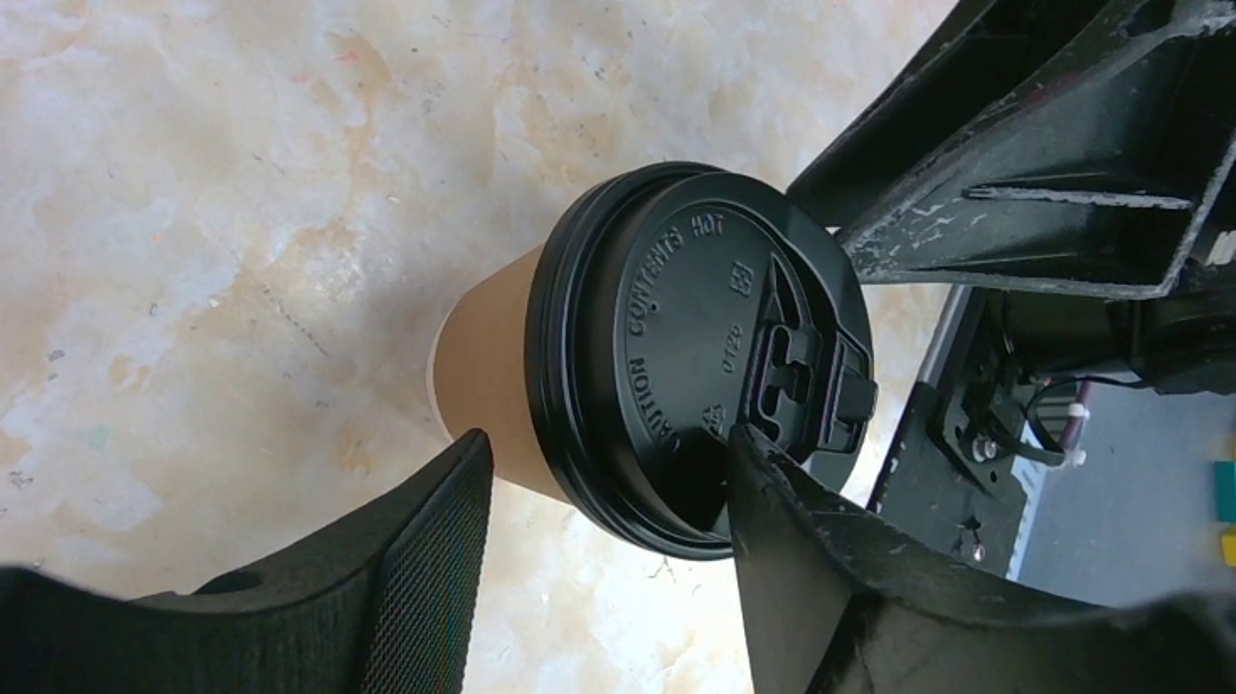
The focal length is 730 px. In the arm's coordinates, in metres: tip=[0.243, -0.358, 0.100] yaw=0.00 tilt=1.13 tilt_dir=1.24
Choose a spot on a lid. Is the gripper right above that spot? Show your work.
Lid: at (691, 351)
Spot straight below the gripper: (607, 445)
Offset right in the image ≈ 0.009 m
Offset up in the image ≈ 0.018 m
Image right, in the arm's axes = (cos(yaw), sin(yaw)) = (cos(0.00), sin(0.00)) = (1.000, 0.000)
Image up, in the arm's axes = (-sin(yaw), cos(yaw)) = (0.000, 1.000)
Move = offset right × image right + offset up × image up = 0.009 × (1.000, 0.000) + 0.018 × (0.000, 1.000) = (0.009, 0.018) m
Target = tip + move = (0.243, -0.358) + (0.009, 0.018) = (0.252, -0.340) m
Length of the move = √(0.009² + 0.018²) = 0.02012 m
Lined up (within 0.02 m)? 0.02012 ≥ 0.02, so no
